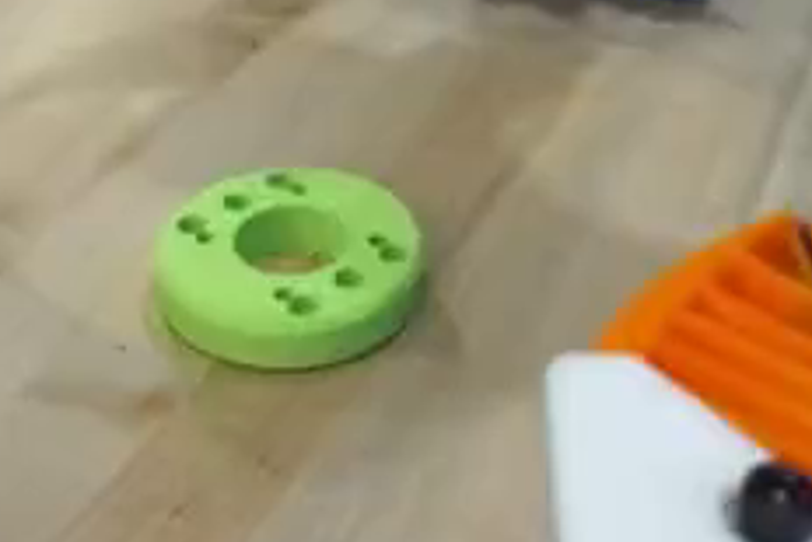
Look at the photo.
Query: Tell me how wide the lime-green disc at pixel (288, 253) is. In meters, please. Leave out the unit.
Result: 0.085
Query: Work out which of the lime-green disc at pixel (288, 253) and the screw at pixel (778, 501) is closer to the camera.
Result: screw
